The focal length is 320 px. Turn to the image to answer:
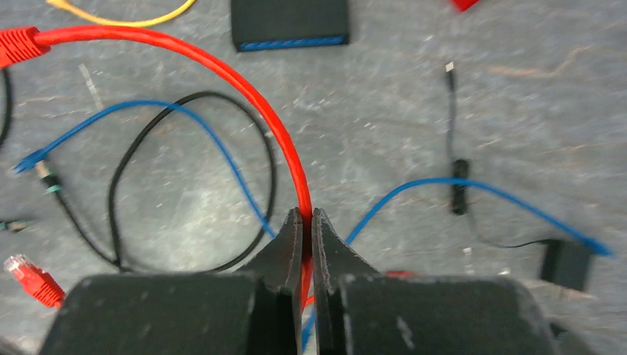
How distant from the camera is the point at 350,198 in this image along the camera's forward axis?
14.71 inches

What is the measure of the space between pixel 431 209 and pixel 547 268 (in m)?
0.138

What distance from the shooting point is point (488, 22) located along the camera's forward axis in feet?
1.268

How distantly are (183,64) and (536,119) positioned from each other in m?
0.431

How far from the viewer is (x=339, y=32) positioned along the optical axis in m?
0.363

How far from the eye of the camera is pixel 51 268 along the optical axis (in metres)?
0.378

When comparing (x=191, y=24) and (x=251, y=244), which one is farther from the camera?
(x=191, y=24)

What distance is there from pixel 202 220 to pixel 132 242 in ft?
0.290

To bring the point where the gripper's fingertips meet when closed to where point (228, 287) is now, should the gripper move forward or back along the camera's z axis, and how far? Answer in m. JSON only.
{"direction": "back", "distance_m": 0.116}

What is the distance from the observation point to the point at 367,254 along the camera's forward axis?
36.8 centimetres

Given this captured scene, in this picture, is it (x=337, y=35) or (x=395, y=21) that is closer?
(x=337, y=35)

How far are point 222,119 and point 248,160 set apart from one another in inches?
2.35

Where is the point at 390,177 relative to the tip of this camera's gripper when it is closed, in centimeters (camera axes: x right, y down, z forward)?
(9.3, -1.9, 22.5)

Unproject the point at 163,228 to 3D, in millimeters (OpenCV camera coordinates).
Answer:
(-177, 60, 378)

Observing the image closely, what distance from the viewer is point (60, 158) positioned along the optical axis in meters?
0.389

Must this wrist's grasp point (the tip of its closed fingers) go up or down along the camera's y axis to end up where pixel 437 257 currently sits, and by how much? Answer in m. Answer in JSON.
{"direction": "down", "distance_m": 0.073}

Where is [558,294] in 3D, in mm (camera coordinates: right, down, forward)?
(278, 131, 357)

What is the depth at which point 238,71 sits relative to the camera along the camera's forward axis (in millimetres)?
392

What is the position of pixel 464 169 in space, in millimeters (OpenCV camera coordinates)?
(172, -10, 357)

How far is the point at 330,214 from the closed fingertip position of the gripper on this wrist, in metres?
0.226

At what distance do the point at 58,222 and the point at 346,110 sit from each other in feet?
1.226

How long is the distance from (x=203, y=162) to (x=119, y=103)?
12.7 centimetres

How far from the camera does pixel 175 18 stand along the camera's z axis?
400mm

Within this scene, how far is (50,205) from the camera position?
0.385m

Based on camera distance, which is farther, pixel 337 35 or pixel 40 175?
pixel 40 175
